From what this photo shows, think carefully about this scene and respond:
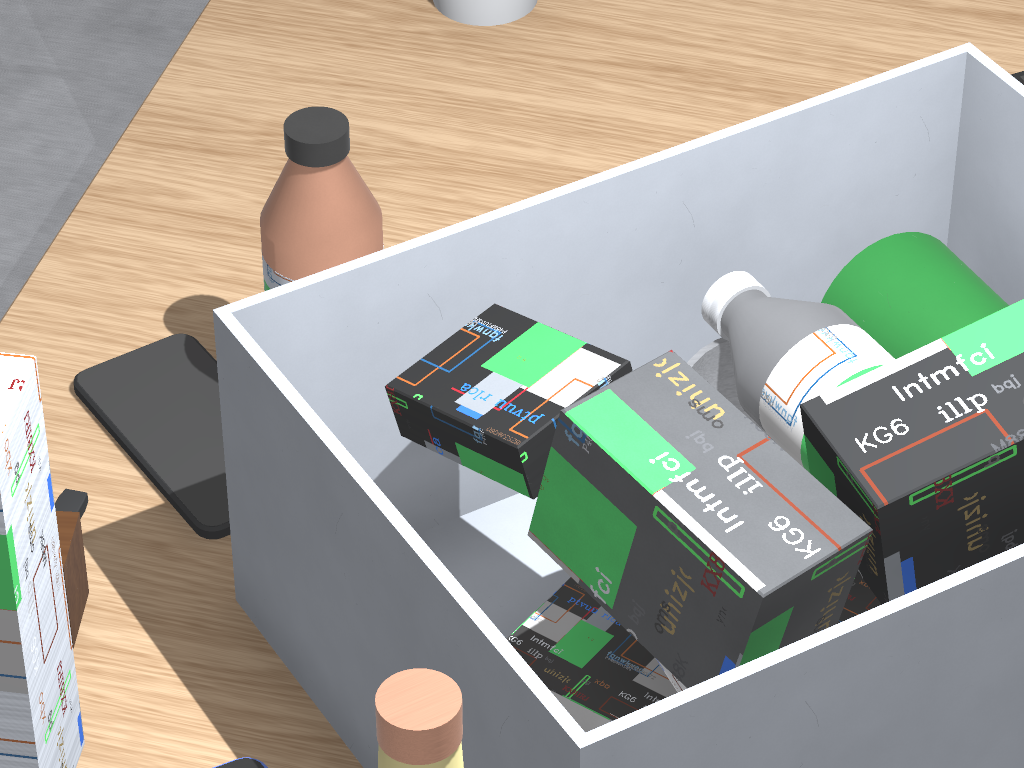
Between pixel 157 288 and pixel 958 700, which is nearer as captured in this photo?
pixel 958 700

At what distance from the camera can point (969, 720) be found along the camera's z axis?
1.300m

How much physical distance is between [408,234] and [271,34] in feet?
0.681

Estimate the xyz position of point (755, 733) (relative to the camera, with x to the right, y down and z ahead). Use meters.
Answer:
(0.093, 0.133, 1.228)

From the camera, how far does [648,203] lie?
1.470 meters

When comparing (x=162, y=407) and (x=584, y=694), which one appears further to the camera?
(x=162, y=407)

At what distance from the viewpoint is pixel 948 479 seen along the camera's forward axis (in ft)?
4.128

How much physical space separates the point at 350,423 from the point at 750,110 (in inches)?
16.84

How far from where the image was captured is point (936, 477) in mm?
1256

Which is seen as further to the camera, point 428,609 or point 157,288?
point 157,288

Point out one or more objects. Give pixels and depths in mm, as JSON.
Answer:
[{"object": "box", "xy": [499, 394], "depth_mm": 1355}]

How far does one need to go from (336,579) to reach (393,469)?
13.8 cm

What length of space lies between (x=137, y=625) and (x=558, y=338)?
0.249 metres

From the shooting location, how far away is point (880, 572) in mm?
1288

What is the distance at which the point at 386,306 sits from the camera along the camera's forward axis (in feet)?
4.658

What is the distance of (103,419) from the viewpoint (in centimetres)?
157.3

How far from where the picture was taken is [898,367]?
129.6 centimetres

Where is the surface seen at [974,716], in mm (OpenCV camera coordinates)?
(186, 134, 1300)
